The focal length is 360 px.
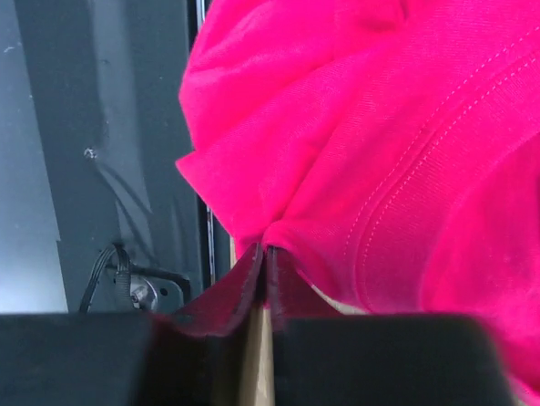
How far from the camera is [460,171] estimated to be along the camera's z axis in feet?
0.36

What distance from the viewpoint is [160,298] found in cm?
26.7

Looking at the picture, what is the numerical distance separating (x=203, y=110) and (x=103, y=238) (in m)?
0.16

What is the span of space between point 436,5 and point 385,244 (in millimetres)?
76

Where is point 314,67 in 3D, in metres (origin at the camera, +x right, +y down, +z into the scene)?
(0.017, -0.051, 0.136)

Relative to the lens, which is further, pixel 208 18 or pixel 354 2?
pixel 208 18

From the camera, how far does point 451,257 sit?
134 millimetres

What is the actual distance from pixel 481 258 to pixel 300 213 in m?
0.07

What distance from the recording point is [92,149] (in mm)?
244

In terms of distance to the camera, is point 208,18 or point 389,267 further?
point 208,18

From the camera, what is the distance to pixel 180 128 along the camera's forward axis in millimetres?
216

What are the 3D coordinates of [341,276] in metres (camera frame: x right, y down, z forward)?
(0.025, 0.026, 0.128)

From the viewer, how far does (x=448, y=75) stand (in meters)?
0.11

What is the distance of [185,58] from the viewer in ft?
0.67

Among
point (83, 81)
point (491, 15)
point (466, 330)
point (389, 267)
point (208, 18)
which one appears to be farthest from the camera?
point (83, 81)

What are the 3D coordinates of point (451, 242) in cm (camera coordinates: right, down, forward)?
(6.7, 1.5, 13.1)

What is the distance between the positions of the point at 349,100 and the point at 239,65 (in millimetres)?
48

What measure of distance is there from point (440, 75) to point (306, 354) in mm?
104

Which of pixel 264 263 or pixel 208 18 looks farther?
pixel 208 18

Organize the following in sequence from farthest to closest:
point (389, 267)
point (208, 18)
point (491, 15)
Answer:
point (208, 18)
point (389, 267)
point (491, 15)

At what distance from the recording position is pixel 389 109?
0.378 feet

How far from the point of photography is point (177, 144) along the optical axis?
0.724ft
